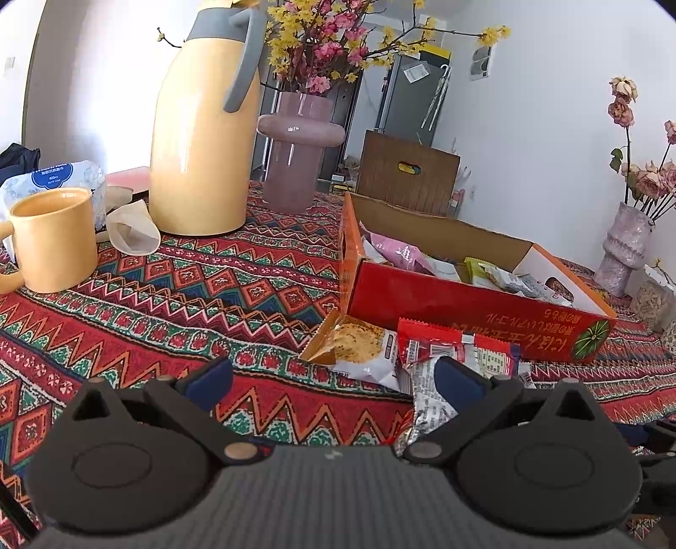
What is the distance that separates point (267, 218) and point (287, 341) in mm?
282

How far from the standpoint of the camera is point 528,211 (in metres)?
1.26

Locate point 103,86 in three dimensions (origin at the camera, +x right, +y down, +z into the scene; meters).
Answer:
(-2.278, -1.925, 2.026)

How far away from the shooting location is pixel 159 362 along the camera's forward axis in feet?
0.60

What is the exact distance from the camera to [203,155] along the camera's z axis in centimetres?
31.4

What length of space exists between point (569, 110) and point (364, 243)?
1.38 m

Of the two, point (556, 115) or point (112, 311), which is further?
point (556, 115)

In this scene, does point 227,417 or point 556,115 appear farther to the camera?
point 556,115

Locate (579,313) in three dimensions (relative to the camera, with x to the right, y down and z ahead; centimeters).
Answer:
(24.4, 3.2, 24.3)

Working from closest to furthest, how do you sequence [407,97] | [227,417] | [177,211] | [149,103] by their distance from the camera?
[227,417] → [177,211] → [149,103] → [407,97]

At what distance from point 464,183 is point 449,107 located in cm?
100.6

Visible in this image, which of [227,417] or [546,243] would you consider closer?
[227,417]

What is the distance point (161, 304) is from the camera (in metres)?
0.23

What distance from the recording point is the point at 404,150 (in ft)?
3.80

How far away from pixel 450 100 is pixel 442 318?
2.93m

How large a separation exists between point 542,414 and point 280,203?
490 mm

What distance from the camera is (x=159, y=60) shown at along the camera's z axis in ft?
6.56

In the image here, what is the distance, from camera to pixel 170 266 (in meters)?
0.29

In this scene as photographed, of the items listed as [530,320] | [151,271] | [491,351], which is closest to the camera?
[491,351]

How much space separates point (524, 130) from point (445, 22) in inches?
99.60

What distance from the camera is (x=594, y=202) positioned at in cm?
82.3

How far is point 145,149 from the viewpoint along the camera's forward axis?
238.1 centimetres

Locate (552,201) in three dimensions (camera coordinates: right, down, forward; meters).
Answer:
(0.930, -0.341, 1.079)
